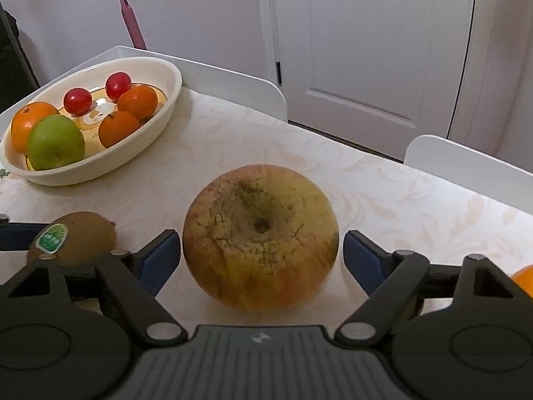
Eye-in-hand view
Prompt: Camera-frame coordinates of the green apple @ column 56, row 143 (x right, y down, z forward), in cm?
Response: (-15.6, -1.2, 22.2)

